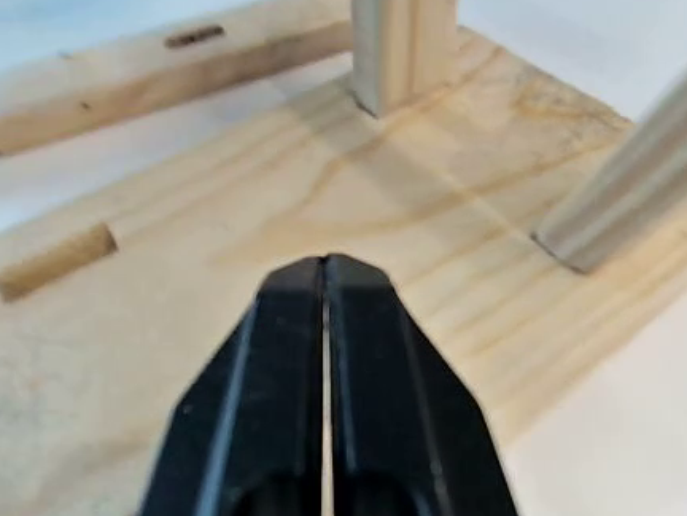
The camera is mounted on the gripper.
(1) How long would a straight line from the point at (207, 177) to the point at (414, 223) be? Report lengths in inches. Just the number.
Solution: 3
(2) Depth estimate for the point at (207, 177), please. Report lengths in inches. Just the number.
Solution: 7
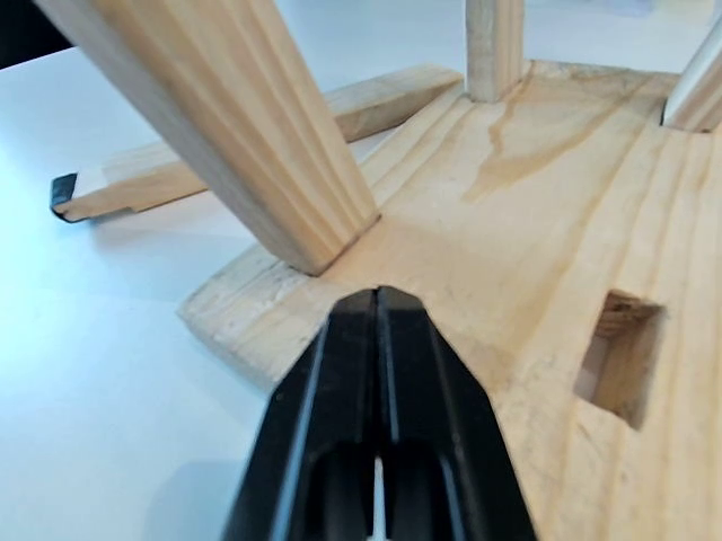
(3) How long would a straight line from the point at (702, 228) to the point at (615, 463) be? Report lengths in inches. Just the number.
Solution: 4
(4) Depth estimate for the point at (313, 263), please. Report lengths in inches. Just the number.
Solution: 5
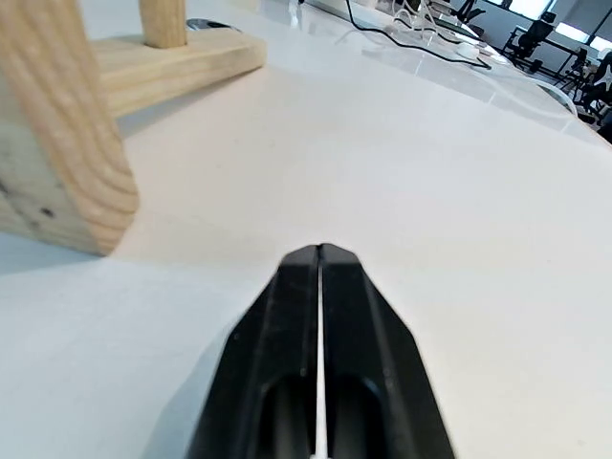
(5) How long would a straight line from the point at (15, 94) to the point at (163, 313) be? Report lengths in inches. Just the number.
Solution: 3
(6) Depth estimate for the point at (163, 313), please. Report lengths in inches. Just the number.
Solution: 4
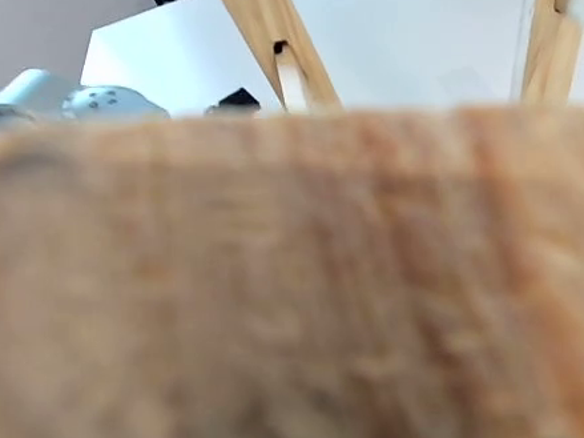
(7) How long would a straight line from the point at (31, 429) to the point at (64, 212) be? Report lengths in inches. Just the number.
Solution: 1
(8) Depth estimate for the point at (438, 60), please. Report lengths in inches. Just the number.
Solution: 17
